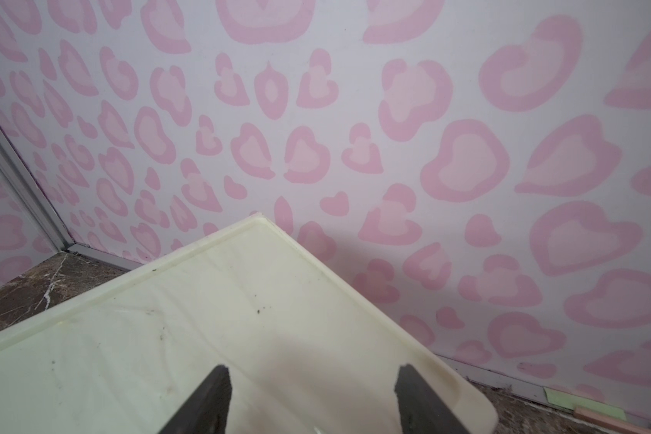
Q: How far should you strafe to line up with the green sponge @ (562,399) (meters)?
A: right by 0.304 meters
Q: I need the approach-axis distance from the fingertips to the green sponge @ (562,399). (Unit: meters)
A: 0.137 meters
